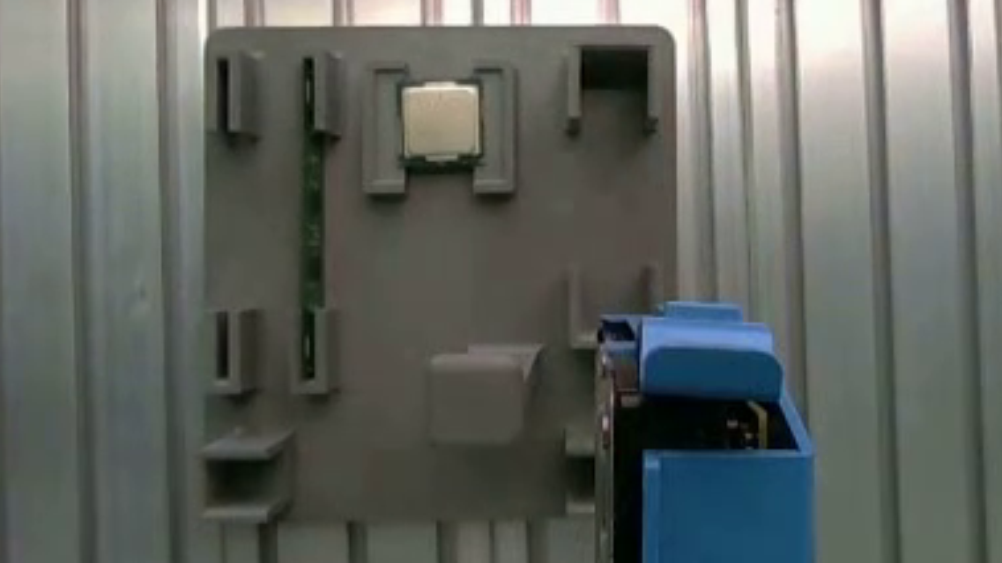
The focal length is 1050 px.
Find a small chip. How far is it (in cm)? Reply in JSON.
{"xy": [434, 117], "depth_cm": 44.4}
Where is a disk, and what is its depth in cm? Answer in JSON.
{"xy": [707, 500], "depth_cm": 12.0}
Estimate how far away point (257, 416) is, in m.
0.451
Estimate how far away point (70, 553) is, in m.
0.457
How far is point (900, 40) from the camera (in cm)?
47.1
